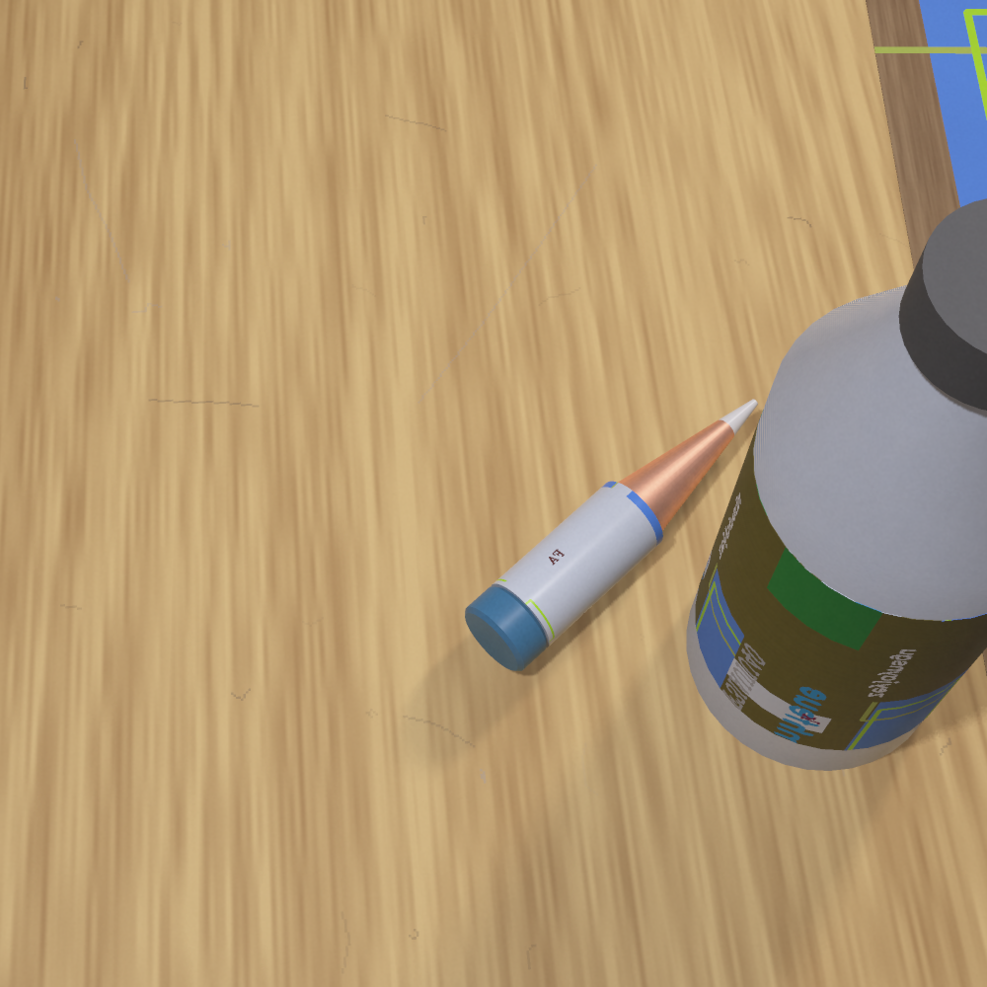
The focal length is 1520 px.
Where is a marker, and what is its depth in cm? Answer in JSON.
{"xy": [592, 549], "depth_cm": 34.0}
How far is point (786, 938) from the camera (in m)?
0.320
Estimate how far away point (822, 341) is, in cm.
25.7
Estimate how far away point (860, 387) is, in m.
0.242
